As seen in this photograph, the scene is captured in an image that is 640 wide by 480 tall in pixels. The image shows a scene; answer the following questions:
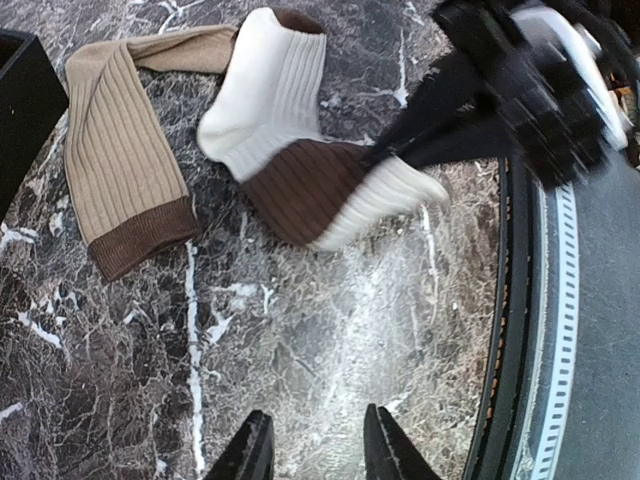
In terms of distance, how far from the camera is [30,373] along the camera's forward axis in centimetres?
15.5

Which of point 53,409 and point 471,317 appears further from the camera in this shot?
point 471,317

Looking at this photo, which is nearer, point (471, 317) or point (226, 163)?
point (226, 163)

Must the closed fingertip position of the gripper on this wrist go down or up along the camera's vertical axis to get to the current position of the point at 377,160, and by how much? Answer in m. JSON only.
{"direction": "up", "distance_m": 0.096}

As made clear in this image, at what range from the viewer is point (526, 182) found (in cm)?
29.7

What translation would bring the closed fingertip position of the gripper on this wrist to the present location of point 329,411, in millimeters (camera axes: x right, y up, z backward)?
(9, -54, -107)

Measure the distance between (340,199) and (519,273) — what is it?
191 millimetres

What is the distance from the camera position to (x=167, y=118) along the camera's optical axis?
22.1cm

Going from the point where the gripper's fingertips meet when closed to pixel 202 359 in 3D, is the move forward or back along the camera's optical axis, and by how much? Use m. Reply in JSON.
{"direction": "forward", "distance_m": 0.097}

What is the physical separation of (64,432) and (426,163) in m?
0.264

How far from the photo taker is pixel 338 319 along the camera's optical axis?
0.216m

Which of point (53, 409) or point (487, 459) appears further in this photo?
point (487, 459)

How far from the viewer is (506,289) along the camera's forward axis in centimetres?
25.7

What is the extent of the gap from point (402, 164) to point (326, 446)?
0.575ft

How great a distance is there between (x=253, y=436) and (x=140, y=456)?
14.9 centimetres

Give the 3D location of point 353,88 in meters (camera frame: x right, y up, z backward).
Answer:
(0.035, 0.128, -0.268)

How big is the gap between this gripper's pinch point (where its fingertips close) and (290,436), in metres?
0.119

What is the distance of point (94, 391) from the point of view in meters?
0.166

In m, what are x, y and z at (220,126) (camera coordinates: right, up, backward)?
(-0.061, 0.077, -0.216)

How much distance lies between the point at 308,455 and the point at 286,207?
0.156 m

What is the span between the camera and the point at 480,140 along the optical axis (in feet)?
0.467

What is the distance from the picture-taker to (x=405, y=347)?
0.223 m

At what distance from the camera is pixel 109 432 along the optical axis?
0.530 feet

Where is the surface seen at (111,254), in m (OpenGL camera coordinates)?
(-0.121, -0.008, -0.184)

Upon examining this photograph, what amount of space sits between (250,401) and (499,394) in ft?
0.645
